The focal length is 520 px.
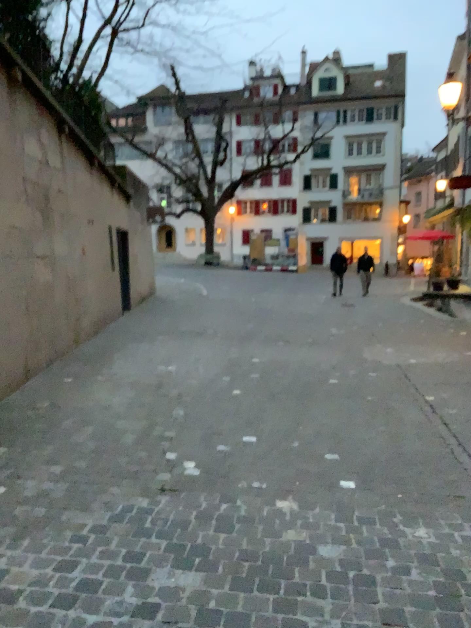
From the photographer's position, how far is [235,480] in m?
3.10

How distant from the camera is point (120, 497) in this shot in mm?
2834

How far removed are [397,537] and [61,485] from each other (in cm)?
182

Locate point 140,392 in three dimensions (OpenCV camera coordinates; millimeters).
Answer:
(-868, 783, 4809)

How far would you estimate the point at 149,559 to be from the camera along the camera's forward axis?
230 cm

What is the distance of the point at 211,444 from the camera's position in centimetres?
366

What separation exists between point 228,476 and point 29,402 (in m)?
2.15

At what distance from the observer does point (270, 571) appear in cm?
224

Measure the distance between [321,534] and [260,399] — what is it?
2.22 m

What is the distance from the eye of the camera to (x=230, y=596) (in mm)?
2094

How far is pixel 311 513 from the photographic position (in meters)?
2.74

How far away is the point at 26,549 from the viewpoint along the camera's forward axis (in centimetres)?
234

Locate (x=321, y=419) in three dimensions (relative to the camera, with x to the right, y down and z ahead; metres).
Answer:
(0.70, 0.91, 4.25)

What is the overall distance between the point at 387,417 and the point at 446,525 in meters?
1.71

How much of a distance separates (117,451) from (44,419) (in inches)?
35.9

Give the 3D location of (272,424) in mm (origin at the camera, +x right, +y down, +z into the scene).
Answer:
(296, 920, 4113)

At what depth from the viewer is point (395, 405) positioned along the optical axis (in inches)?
184
